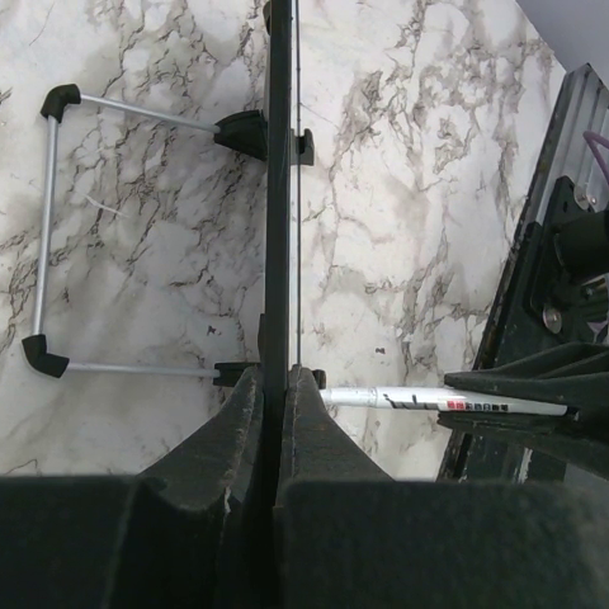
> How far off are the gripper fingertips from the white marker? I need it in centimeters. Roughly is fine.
Around 11 cm.
